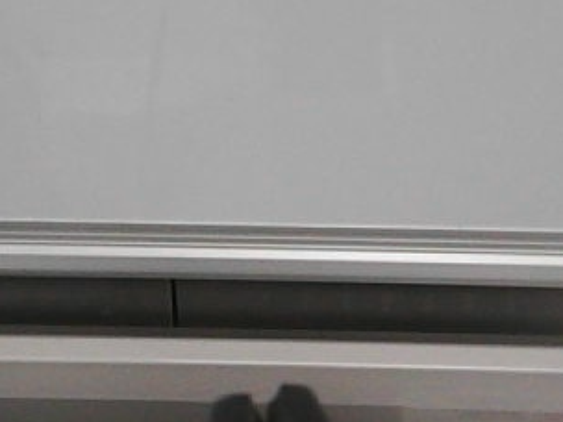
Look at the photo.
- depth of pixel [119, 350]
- Approximately 33.1 cm.
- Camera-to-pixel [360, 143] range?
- Approximately 29.0 cm.
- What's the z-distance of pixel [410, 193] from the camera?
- Approximately 29.9 cm.
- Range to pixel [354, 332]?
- Approximately 33.9 cm.
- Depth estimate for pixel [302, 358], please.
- Approximately 33.2 cm.
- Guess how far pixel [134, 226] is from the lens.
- Approximately 30.5 cm.
